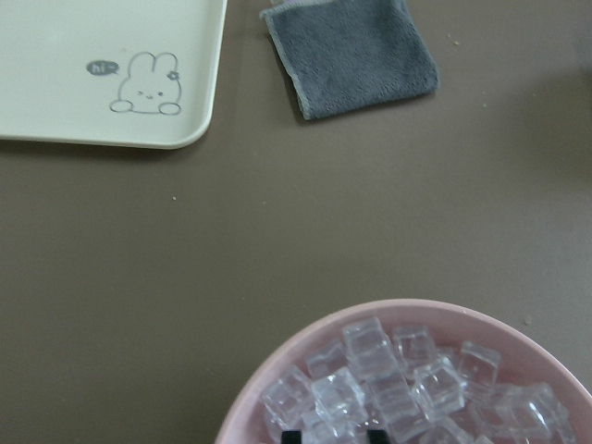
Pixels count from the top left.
the point at (x=91, y=400) camera distance:
11.5 inches
distance camera to the point at (x=244, y=413):
8.4 inches
nearer of the point at (x=101, y=361) and the point at (x=278, y=56):
the point at (x=101, y=361)
measured depth of the point at (x=565, y=218):
13.3 inches
measured depth of the point at (x=244, y=366):
11.8 inches
depth at the point at (x=442, y=359):
9.0 inches
true distance the point at (x=244, y=413) to the point at (x=91, y=400):
5.5 inches
